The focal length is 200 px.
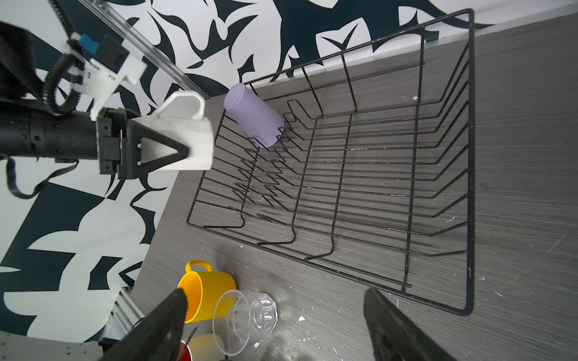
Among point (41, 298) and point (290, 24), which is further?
point (41, 298)

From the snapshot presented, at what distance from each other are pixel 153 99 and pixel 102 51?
53.8cm

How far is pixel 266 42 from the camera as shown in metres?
0.54

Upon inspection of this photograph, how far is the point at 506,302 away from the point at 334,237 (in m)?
0.21

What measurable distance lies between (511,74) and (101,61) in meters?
0.56

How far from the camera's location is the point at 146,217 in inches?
27.72

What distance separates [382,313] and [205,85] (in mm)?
844

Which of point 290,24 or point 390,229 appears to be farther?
point 290,24

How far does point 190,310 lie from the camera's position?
0.08 m

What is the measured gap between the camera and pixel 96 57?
22.1cm

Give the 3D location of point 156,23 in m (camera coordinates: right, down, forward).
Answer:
(-0.352, -0.429, 0.585)

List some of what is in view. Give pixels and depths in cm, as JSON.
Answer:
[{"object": "lilac tumbler", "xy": [253, 116], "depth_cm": 41.0}, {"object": "white faceted mug", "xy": [184, 137], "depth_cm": 29.3}]

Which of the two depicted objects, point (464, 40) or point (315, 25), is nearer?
point (464, 40)

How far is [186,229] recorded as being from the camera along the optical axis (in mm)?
594

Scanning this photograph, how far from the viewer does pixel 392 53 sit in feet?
1.43

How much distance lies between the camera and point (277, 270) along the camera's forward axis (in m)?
0.40

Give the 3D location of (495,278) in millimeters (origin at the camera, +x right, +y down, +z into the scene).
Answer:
(265, 109, 245)

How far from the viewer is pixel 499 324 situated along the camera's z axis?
0.23m
